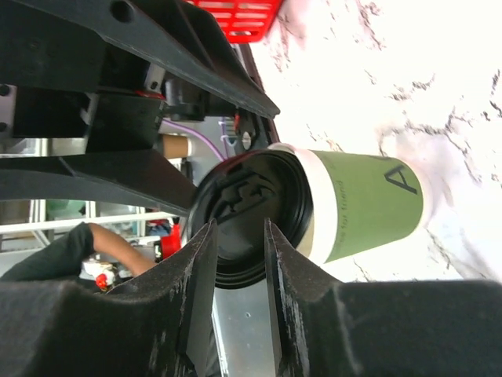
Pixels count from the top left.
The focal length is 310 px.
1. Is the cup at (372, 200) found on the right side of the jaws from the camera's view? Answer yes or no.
Yes
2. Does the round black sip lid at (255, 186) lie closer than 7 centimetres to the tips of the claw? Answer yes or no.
Yes
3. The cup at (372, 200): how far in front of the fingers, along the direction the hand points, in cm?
3.5 centimetres forward.
